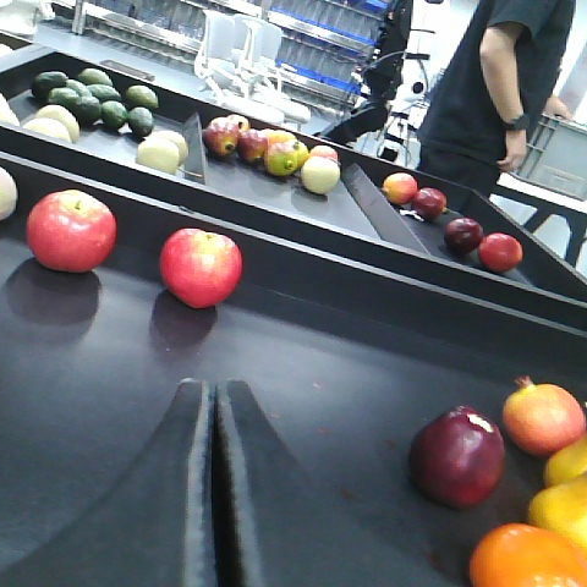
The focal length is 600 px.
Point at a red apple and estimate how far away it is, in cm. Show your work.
Pixel: (72, 226)
Opposite edges: (27, 231), (115, 231)
Size in pixels = 115 − 27 = 88 px
Real size ≈ 9.7 cm
Depth = focal length × real size ÷ size in pixels = 600 × 9.7 ÷ 88 = 66.1 cm
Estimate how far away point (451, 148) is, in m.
1.893
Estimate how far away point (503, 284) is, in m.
0.960
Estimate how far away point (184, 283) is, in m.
0.697
